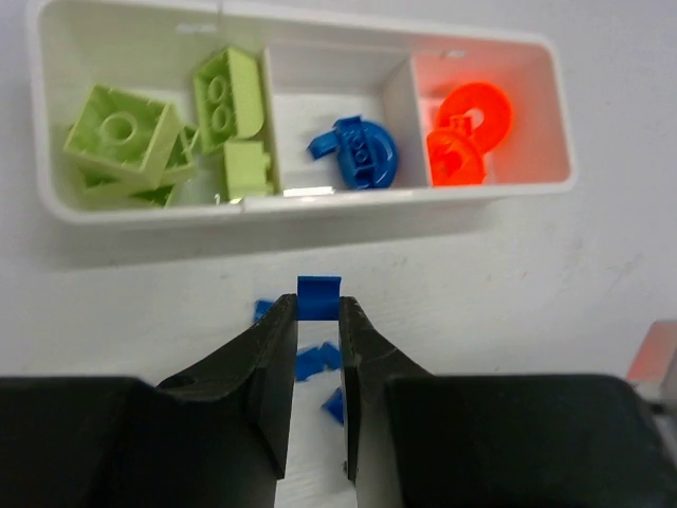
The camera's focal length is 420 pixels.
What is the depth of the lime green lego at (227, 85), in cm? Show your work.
Real size ≈ 4.3 cm
Edges: (223, 51), (233, 137)
Size in the image = √((233 - 223)² + (137 - 51)²) = 87 px
Depth = focal length · real size / size in the image = 420 · 4.3 / 87 = 20.8 cm
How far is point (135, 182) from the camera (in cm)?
17.3
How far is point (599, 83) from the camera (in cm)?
35.1
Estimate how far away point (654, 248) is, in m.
0.353
